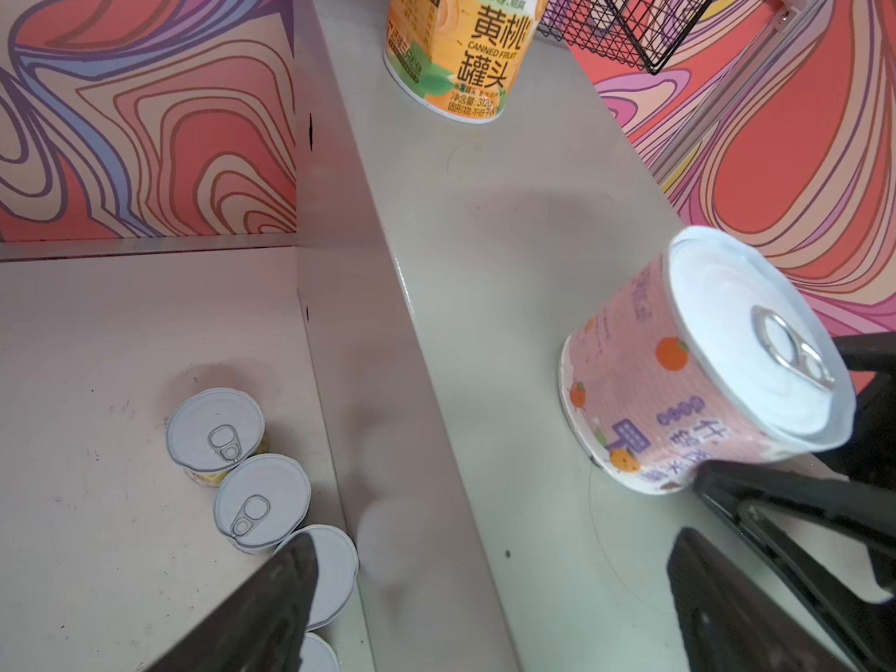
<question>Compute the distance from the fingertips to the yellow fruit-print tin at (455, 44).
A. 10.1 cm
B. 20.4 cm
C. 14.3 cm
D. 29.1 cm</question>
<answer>B.</answer>
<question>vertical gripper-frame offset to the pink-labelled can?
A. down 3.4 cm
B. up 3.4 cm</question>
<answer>B.</answer>
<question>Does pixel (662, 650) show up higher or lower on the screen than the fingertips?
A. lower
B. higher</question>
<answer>A.</answer>
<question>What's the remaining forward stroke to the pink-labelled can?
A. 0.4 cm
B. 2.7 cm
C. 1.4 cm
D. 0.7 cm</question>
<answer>B.</answer>
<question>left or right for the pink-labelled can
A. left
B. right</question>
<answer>B.</answer>
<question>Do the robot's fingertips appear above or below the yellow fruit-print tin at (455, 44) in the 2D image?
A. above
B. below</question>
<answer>B.</answer>
